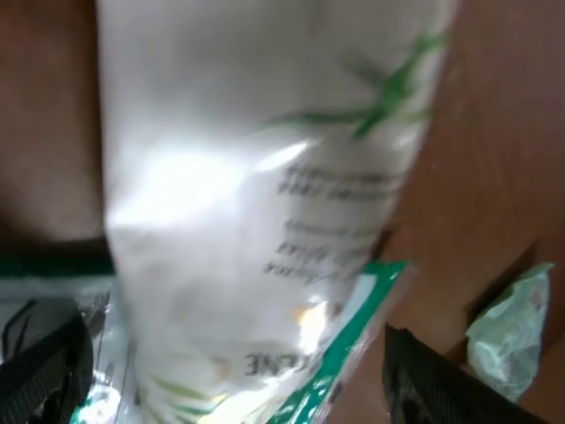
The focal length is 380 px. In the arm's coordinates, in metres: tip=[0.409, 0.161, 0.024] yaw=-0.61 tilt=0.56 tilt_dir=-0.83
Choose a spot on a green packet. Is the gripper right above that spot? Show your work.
Green packet: pixel (307, 405)
Where the gripper would land: (209, 326)
Error right in the image: about 0.070 m
Error up in the image: about -0.121 m
Image right, in the arm's axes = (cos(yaw), sin(yaw)) = (cos(-0.61), sin(-0.61)) = (0.820, -0.573)
Image up, in the arm's axes = (-sin(yaw), cos(yaw)) = (0.573, 0.820)
Move = error right * image right + error up * image up = 0.070 * (0.820, -0.573) + (-0.121) * (0.573, 0.820) = (-0.012, -0.139) m
New position = tip + move = (0.409, 0.161) + (-0.012, -0.139) = (0.397, 0.022) m
Length of the move = sqrt((-0.012)^2 + (-0.139)^2) = 0.140 m
Lined up (within 0.02 m)? 0.140 >= 0.02, so no
